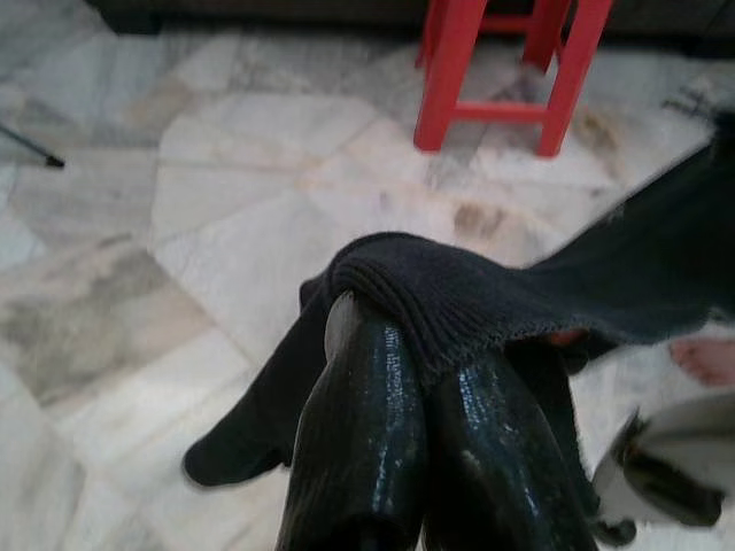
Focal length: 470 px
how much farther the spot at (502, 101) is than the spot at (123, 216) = 232mm
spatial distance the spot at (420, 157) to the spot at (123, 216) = 649mm
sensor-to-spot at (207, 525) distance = 695mm
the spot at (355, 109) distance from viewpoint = 1108mm
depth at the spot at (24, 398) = 774mm
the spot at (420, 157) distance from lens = 1054mm
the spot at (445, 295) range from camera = 70mm
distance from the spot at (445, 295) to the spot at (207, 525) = 775mm
